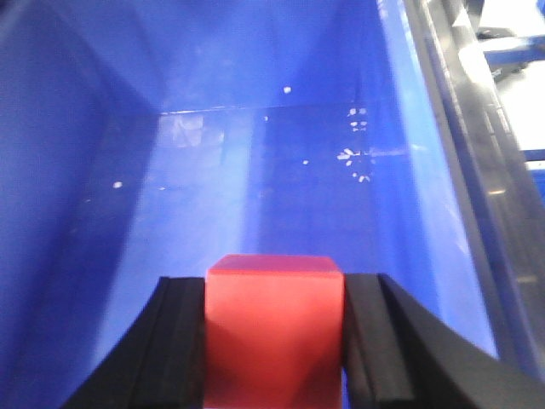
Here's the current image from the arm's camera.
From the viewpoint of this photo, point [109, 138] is 20 inches away.
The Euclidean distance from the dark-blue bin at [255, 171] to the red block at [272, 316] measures 14 inches.
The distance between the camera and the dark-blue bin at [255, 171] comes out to 18 inches.
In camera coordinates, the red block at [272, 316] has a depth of 4 inches.
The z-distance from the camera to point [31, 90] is 15 inches.
